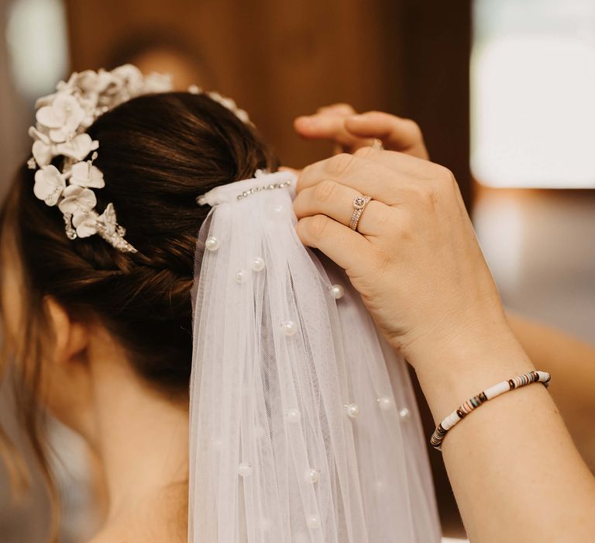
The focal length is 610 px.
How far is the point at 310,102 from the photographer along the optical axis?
257 centimetres

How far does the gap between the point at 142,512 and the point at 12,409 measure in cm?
146

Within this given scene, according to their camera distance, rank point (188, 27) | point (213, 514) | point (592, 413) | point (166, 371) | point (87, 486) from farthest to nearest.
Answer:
1. point (188, 27)
2. point (87, 486)
3. point (592, 413)
4. point (166, 371)
5. point (213, 514)

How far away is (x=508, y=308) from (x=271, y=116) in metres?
1.48

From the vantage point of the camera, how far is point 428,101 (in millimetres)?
2707

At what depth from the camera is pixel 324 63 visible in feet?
8.41

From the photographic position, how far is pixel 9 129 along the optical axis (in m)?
2.57

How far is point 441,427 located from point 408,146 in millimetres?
565

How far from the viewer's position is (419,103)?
271 cm

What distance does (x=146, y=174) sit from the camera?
0.84 metres

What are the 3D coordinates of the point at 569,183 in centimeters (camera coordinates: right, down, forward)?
(136, -44, 307)

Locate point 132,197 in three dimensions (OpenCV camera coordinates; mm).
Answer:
(-230, -103, 849)

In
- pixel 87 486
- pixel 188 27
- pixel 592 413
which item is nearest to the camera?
pixel 592 413

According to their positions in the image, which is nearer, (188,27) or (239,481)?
(239,481)

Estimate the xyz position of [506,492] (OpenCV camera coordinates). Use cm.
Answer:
(22, 23, 65)

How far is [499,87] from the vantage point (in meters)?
2.92

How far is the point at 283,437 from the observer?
0.76 meters

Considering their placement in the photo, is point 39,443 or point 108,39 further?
point 108,39

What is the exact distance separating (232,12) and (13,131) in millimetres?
1047

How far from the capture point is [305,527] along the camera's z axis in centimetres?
75

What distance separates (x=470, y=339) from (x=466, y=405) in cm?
8

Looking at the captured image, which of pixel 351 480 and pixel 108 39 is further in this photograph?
pixel 108 39

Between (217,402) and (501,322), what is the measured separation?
362 mm
